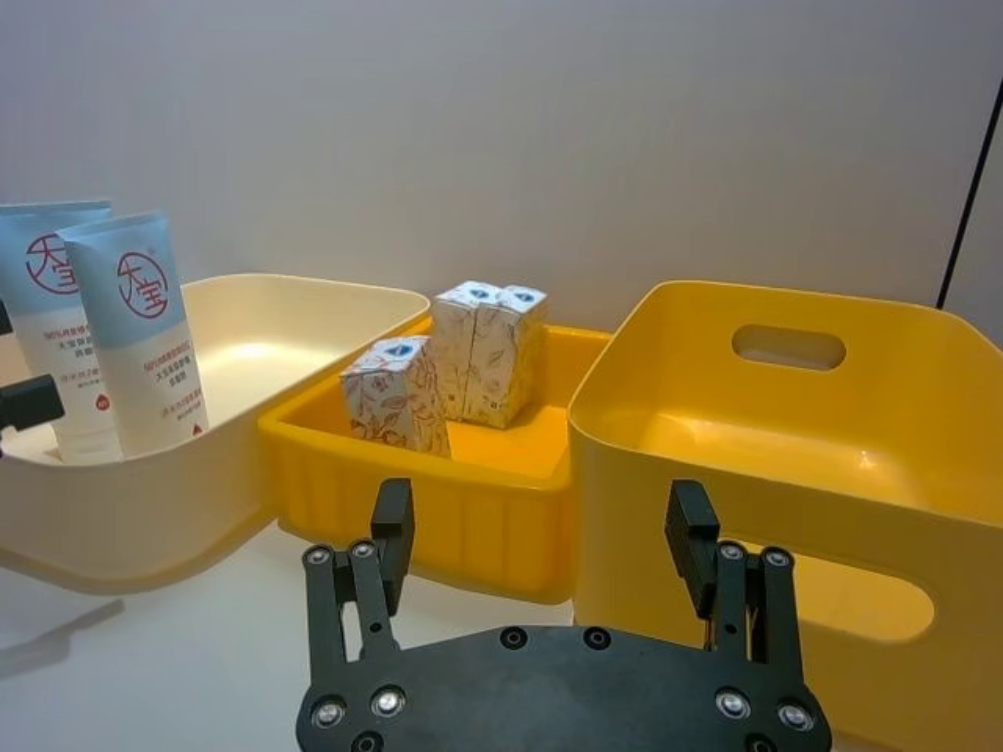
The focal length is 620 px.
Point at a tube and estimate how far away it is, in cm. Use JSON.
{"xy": [119, 257], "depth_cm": 32.9}
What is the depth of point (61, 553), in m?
0.308
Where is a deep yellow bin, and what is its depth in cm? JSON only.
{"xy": [837, 422], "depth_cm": 46.9}
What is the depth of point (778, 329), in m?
0.470
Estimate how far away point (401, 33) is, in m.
0.496
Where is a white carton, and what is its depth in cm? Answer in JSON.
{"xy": [387, 387], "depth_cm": 32.7}
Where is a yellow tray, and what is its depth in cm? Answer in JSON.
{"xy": [492, 505], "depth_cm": 29.9}
